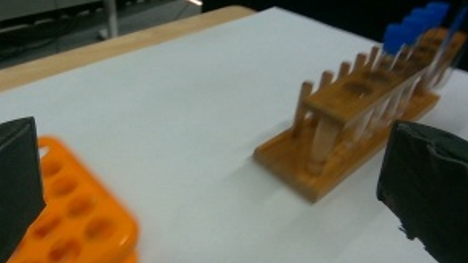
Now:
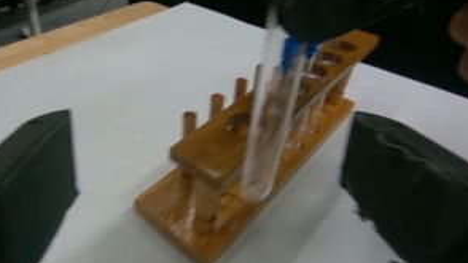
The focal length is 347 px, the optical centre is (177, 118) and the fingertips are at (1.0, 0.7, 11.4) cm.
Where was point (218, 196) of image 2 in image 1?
[334, 143]
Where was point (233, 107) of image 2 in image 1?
[343, 79]
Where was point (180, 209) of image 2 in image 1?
[293, 157]
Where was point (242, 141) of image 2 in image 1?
[357, 99]
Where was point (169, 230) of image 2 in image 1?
[283, 172]
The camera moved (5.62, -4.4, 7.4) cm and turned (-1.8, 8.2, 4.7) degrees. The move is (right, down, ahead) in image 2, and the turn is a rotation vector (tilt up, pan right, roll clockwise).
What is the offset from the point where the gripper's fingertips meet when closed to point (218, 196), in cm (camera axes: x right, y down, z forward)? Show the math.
In image 1: (334, 143)
Lens distortion: small
Corrected for the turn = (334, 143) rotated by (1.8, -8.2, -4.7) degrees = (278, 121)
Parallax in y = 121 − 196 = -75 px
Pixels from centre = 121 − 118 = 3 px
Depth = (focal length × move down − pixels from centre × move ahead) ÷ parallax = (347 × (-4.4) − 3 × 7.4) ÷ (-75) = (-1526.8 − 22.2) ÷ (-75) = -1549 ÷ (-75) = 20.7 cm
Right of the camera = (x − centre x) × depth ÷ focal length = (218 − 177) × 20.7 ÷ 347 = 2.4 cm
Down from the camera = (y − centre y) × depth ÷ focal length = (196 − 118) × 20.7 ÷ 347 = 4.7 cm
From the fingertips = (right, down, depth) − fingertips = (2.4, 4.7, 20.7) − (1.0, 0.7, 11.4) = (1.4, 4.0, 9.3) cm
Between the fingers? no
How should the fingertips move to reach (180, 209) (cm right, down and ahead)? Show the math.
In image 1: (293, 157)
Lens distortion: small
Corrected for the turn = (293, 157) rotated by (1.8, -8.2, -4.7) degrees = (242, 138)
Parallax in y = 138 − 209 = -71 px
Pixels from centre = 138 − 118 = 20 px
Depth = (focal length × move down − pixels from centre × move ahead) ÷ parallax = (347 × (-4.4) − 20 × 7.4) ÷ (-71) = (-1526.8 − 148) ÷ (-71) = -1674.8 ÷ (-71) = 23.6 cm
Right of the camera = (x − centre x) × depth ÷ focal length = (180 − 177) × 23.6 ÷ 347 = 0.2 cm
Down from the camera = (y − centre y) × depth ÷ focal length = (209 − 118) × 23.6 ÷ 347 = 6.2 cm
From the fingertips = (right, down, depth) − fingertips = (0.2, 6.2, 23.6) − (1.0, 0.7, 11.4) = (-0.8, 5.5, 12.2) cm
Between the fingers? no
